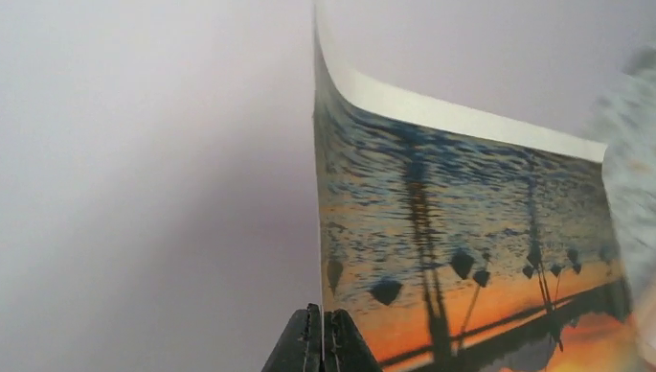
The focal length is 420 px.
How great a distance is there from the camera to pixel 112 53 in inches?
12.14

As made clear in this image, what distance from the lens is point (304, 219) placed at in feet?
1.300

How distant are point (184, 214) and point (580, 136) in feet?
1.853

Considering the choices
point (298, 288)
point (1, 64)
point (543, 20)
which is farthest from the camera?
point (543, 20)

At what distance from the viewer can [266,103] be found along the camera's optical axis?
0.357 meters

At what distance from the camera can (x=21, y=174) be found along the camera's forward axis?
29.6 cm

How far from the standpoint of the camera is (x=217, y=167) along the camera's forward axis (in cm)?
34.7

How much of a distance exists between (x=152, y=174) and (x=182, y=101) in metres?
0.064

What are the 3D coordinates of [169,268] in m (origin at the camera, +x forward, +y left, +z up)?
(0.344, 0.134, -0.069)

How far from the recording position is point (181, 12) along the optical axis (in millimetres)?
322

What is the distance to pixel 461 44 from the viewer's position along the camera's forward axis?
0.430 metres

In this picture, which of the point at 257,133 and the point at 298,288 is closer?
the point at 257,133

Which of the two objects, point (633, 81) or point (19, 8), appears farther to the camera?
point (633, 81)

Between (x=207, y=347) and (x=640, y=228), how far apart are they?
0.503 m

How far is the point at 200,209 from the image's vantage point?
346mm

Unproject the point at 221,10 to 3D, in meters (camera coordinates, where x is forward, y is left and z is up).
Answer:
(0.333, 0.087, 0.144)

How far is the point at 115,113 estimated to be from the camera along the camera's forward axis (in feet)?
1.031

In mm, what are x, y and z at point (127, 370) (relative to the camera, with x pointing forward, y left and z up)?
(347, 171, -157)

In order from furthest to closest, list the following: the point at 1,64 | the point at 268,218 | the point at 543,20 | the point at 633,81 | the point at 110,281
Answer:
the point at 633,81
the point at 543,20
the point at 268,218
the point at 110,281
the point at 1,64

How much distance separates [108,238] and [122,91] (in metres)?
0.116

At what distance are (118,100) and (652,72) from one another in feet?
2.304

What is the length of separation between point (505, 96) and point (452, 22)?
0.135 m
